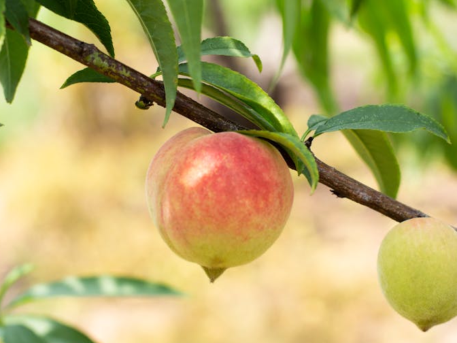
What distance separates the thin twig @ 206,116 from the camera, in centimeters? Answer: 51.9 centimetres
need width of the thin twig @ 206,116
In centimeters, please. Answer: 0.7 centimetres
